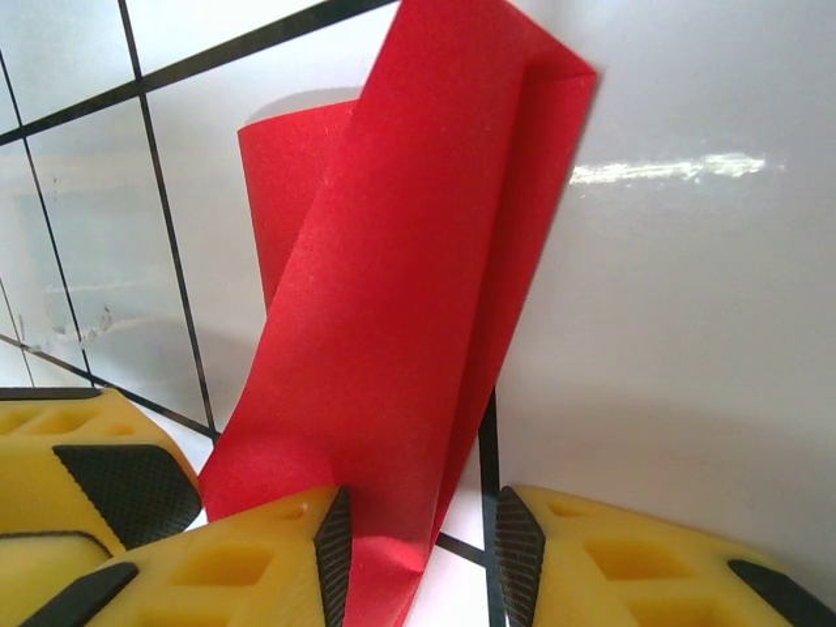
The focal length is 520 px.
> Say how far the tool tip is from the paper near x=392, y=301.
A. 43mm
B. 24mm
A.
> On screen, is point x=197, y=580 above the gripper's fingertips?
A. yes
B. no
B.
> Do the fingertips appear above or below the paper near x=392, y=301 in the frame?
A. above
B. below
B.
